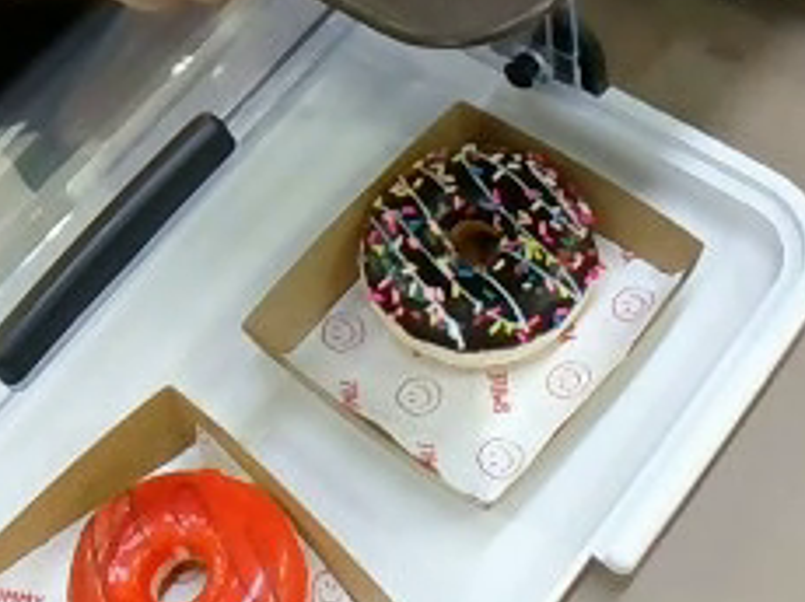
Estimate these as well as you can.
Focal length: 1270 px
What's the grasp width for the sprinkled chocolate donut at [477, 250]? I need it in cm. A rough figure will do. 9 centimeters.
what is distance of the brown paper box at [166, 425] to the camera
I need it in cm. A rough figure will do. 50 centimeters.
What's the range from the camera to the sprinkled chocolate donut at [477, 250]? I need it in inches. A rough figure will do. 20 inches.
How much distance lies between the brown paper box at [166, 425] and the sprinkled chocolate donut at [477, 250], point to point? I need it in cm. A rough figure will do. 14 centimeters.
